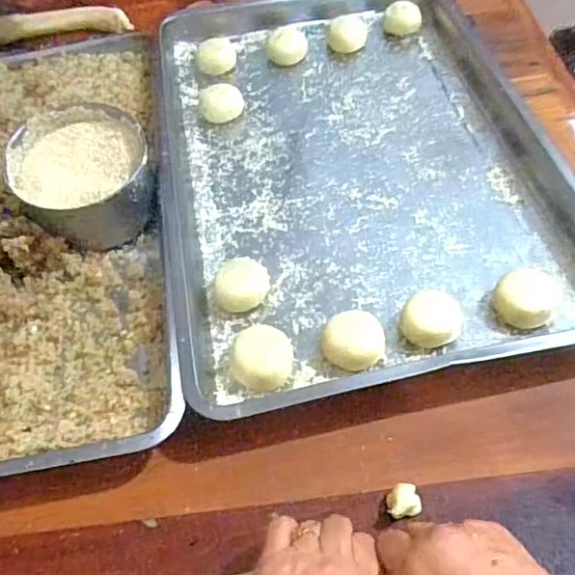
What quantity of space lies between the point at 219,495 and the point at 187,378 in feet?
0.314

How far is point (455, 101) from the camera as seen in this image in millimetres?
699

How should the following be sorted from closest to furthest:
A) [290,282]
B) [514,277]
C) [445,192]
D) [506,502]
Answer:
1. [506,502]
2. [514,277]
3. [290,282]
4. [445,192]

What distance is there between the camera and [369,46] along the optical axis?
78.2cm

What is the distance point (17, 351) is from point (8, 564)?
0.184 metres

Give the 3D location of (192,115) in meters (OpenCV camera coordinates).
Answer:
(-0.117, -0.212, 0.715)

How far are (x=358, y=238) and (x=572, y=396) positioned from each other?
0.241 metres

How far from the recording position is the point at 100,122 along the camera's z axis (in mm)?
621

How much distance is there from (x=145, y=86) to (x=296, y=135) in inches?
8.52

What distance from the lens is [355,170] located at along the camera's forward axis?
2.129 feet

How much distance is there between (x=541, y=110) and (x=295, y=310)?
40.1 cm

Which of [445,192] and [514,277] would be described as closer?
[514,277]

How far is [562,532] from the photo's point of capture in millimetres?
431

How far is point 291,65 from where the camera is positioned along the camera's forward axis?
0.765m

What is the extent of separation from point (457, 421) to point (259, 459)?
0.168m

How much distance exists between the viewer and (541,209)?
591mm

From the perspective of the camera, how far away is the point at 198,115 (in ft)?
2.346

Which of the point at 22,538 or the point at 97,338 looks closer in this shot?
the point at 22,538

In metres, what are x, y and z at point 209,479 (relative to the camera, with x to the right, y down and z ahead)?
(-0.063, 0.155, 0.469)

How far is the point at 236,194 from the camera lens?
2.100ft

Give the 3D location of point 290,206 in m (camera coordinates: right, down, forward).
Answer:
(0.004, -0.086, 0.622)

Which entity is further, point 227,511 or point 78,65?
point 78,65

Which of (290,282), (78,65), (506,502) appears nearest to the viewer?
(506,502)
